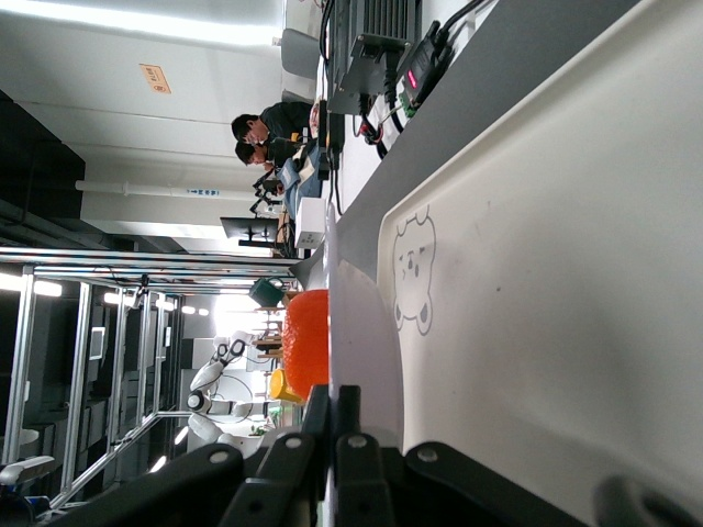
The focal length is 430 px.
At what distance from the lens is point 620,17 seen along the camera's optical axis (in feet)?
0.500

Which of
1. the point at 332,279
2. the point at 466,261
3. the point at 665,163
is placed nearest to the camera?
the point at 665,163

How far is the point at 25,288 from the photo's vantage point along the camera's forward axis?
181.7 centimetres

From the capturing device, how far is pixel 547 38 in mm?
194

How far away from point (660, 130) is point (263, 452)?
0.157 meters

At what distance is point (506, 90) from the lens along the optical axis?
0.228 m

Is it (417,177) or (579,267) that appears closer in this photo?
(579,267)

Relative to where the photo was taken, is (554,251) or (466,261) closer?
(554,251)

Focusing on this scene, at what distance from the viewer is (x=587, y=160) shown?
163 mm

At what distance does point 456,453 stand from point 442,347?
0.181 metres

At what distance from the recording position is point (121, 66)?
352.0 centimetres

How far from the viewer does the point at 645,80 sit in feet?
0.455

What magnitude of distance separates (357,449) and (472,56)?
253 millimetres

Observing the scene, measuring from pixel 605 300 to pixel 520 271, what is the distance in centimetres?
5.4

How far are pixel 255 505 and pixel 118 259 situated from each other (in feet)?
4.809

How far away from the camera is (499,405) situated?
21.5 cm

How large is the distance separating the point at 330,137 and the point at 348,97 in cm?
31.6

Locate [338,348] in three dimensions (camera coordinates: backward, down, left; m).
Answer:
(-0.167, 0.033, 0.006)

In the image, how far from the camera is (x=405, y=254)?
37.9 centimetres

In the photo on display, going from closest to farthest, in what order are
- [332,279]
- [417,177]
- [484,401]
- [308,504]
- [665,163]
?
[308,504]
[665,163]
[332,279]
[484,401]
[417,177]

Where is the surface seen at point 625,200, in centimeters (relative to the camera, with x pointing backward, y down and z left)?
(-14.5, -2.2, -9.3)

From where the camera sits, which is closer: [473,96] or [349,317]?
[349,317]

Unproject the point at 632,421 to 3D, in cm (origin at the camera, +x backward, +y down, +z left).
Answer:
(-13.8, 5.1, -9.1)
